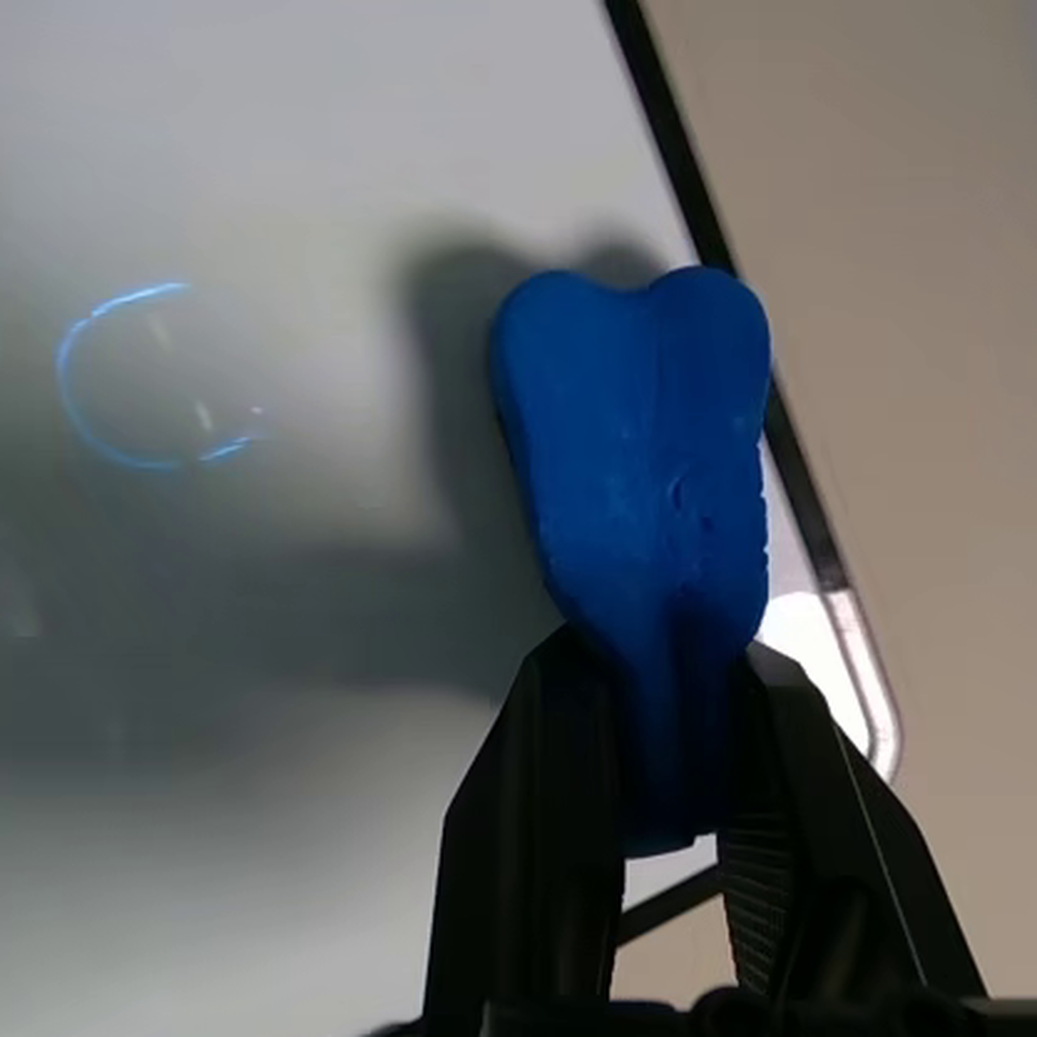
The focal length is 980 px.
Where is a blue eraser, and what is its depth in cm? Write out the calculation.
Pixel: (630, 391)
Edge pixels: (543, 562), (764, 562)
Size in pixels = 764 - 543 = 221 px
Real size ~ 3.0 cm
Distance from the camera = focal length * real size / size in pixels = 980 * 3.0 / 221 = 13.3 cm
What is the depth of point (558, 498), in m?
0.123
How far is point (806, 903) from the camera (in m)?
0.095
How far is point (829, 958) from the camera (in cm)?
9.3
